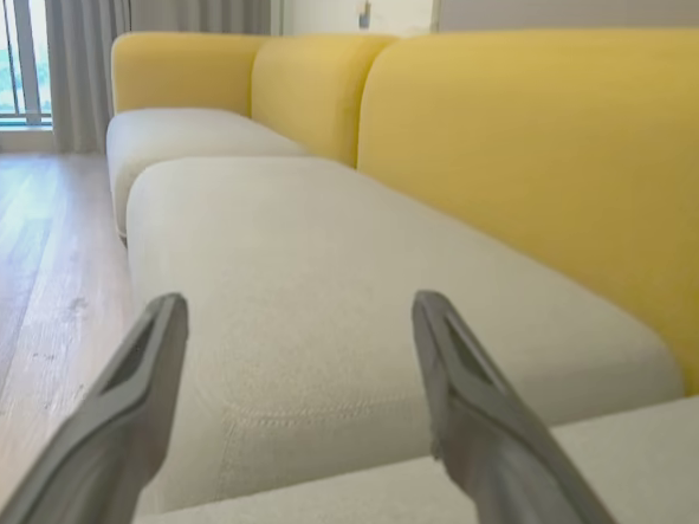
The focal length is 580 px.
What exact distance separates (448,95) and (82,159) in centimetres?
248.9

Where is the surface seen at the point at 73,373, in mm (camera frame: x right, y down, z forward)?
(-546, 222, 1101)

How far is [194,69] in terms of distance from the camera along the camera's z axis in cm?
247.7

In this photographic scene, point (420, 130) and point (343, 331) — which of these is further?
point (420, 130)

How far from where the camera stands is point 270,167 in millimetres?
1307

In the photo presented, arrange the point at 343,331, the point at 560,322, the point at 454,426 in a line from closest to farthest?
the point at 454,426 < the point at 343,331 < the point at 560,322

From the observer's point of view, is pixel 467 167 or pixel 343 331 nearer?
pixel 343 331

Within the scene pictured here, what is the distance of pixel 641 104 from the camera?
76.6 cm

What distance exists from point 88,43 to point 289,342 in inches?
122.58

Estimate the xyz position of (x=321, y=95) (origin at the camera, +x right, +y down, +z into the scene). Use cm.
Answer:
(-8.6, -50.5, 175.1)

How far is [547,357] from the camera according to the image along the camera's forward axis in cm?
60.4

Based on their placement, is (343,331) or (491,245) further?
(491,245)

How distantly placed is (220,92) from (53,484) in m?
2.649

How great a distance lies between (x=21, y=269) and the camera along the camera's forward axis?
1.572 metres

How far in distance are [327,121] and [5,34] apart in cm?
241.3

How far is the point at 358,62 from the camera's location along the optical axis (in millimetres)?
1584

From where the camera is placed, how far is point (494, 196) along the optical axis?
103.9 centimetres

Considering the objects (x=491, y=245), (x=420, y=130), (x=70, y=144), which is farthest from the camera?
(x=70, y=144)

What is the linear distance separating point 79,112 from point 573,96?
9.828ft

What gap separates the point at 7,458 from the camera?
2.839ft

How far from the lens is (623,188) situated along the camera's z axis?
0.789 metres

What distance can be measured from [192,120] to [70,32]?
1594mm

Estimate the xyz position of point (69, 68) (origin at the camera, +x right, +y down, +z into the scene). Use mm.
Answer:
(-1545, -1075, 3059)
